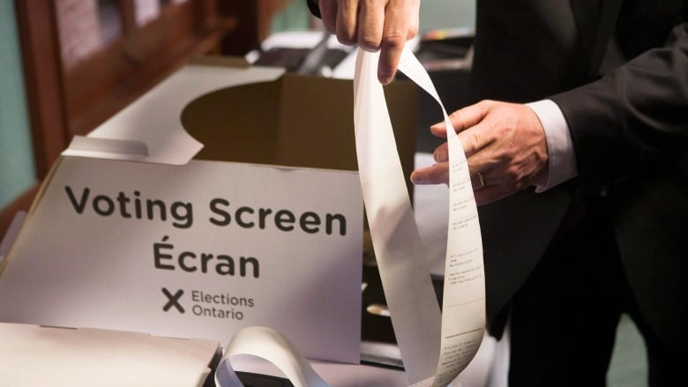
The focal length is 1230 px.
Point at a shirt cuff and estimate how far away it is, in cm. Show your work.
Location: (555, 145)
Opposite edges: (549, 100), (559, 182)
Apparent size = sqrt((559 - 549)**2 + (182 - 100)**2) = 83 px
Actual size ~ 8.5 cm
Depth = focal length * actual size / apparent size = 1230 * 8.5 / 83 = 126.0 cm
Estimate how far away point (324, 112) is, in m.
1.36
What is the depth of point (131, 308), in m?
1.21
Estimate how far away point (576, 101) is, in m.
1.26
